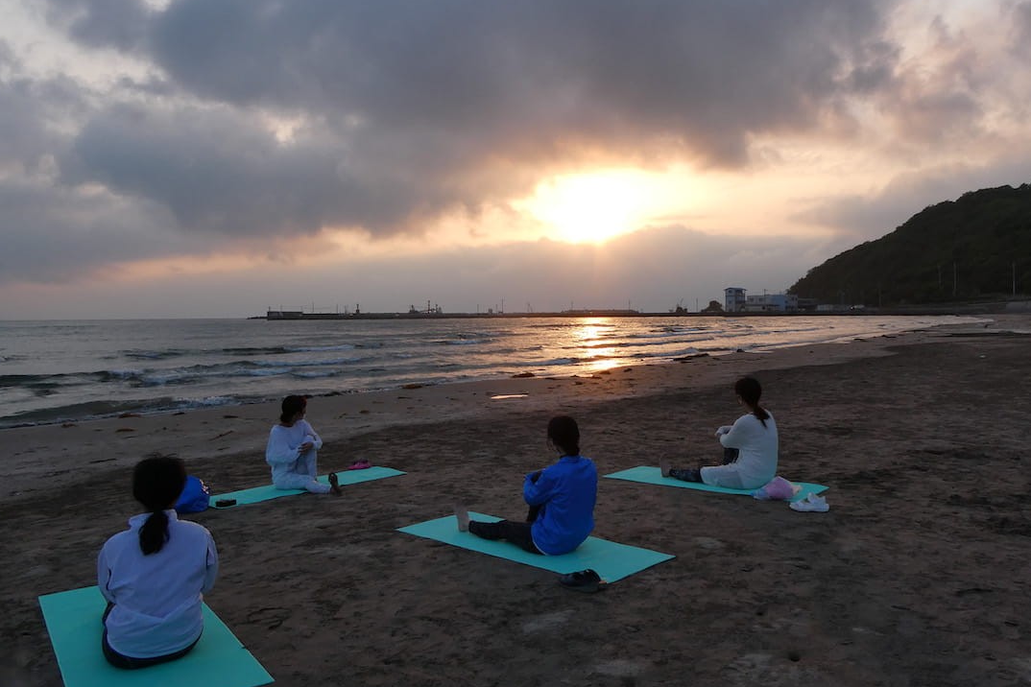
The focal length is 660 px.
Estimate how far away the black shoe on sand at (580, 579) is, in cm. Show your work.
Edge pixels: (559, 581), (606, 581)
Real size ≈ 32.1 cm
Size in pixels = 606 − 559 = 47 px
Depth = focal length × real size / size in pixels = 660 × 32.1 / 47 = 450.8 cm
